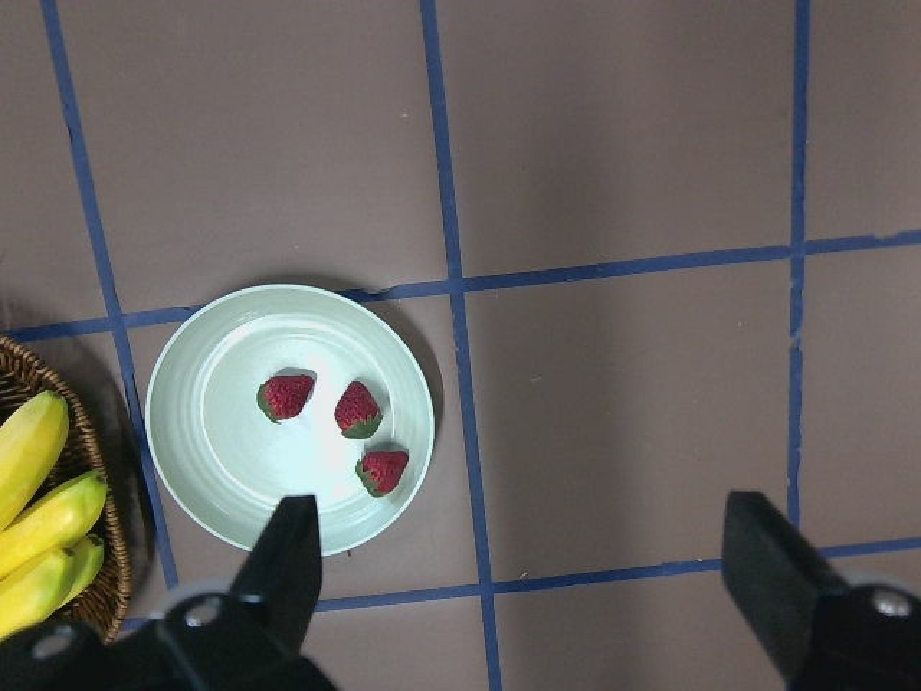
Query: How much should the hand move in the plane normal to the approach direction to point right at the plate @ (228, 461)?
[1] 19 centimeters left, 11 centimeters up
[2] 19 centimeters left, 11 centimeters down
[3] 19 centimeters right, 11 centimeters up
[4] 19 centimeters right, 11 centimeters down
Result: [2]
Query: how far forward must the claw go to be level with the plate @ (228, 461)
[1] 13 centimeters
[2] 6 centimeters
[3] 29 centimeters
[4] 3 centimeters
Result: [3]
